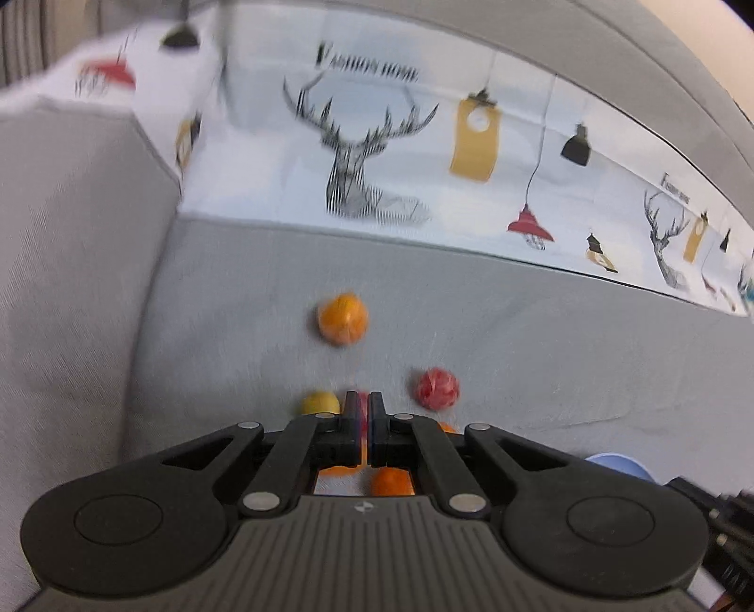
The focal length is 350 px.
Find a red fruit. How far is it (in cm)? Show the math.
Position in the image: (438, 390)
Edge pixels: (419, 380), (457, 399)
Apparent size = √((457 - 419)² + (399 - 380)²) = 42 px
Actual size ≈ 3.2 cm
Distance from the camera = focal length × actual size / apparent size = 350 × 3.2 / 42 = 26.7 cm
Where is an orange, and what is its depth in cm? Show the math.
Position in the image: (344, 317)
Edge pixels: (322, 334), (366, 306)
Apparent size = √((366 - 322)² + (334 - 306)²) = 52 px
Actual size ≈ 3.9 cm
Distance from the camera = focal length × actual size / apparent size = 350 × 3.9 / 52 = 26.2 cm
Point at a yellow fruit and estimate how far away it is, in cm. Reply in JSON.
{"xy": [315, 402], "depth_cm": 22.4}
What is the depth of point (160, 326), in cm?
24.7
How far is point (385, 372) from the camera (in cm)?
27.5
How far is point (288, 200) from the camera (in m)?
0.37
